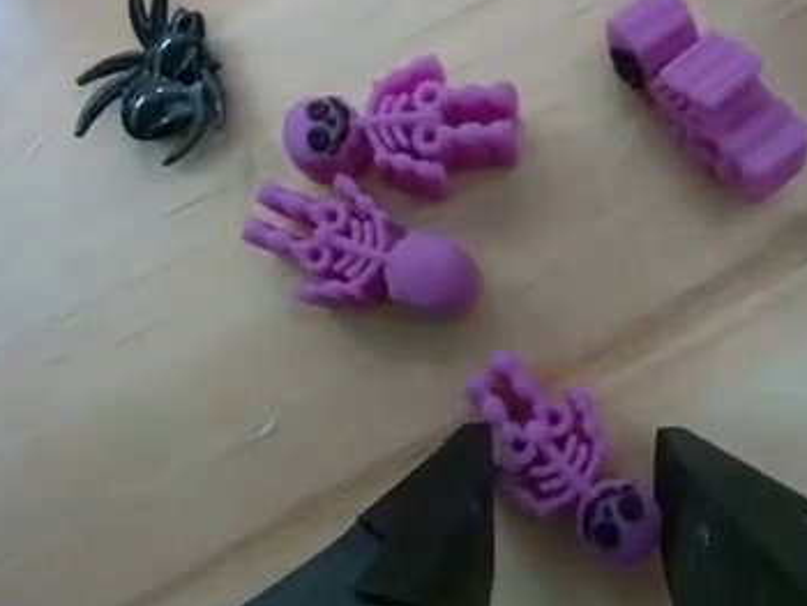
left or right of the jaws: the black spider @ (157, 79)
left

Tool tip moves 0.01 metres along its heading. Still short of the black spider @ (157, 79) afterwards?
yep

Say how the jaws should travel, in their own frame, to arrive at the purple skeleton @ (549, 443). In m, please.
left by 0.004 metres, up by 0.004 metres, back by 0.003 metres

